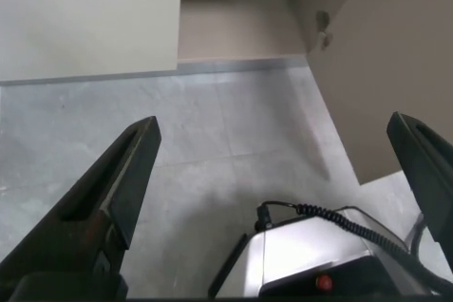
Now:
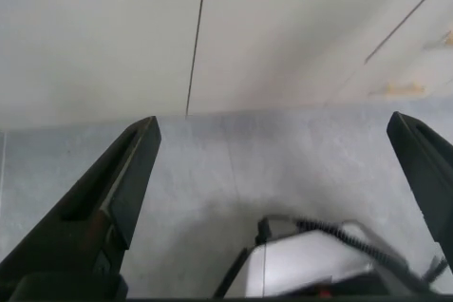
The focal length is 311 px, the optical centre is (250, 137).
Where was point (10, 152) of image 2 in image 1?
[6, 106]
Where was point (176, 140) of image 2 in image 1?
[168, 98]
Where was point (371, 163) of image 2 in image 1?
hidden
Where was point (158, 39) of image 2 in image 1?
out of view
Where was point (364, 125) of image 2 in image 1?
hidden
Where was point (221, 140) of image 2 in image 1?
[214, 99]
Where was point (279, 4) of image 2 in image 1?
out of view
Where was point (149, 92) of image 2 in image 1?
[139, 42]
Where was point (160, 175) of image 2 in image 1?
hidden
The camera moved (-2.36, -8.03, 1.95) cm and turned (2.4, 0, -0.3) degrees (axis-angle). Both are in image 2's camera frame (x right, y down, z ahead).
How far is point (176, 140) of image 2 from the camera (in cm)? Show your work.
Match in image 1: (168, 98)
Lens distortion: small
Corrected for the turn = (168, 98) rotated by (-2.4, 0, 0.3) degrees = (169, 111)
Parallax in y = 111 - 140 = -29 px
Pixels from centre = 111 - 137 = -26 px
Depth = (focal length * move down - pixels from centre * move ahead) / parallax = (311 * (-8.03) - (-26) * 1.95) / (-29) = (-2497.33 - (-50.7)) / (-29) = -2446.63 / (-29) = 84.4 cm
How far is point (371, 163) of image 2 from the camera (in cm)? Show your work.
Match in image 1: hidden, so can't triangulate
Depth by eye ~ 99.6 cm
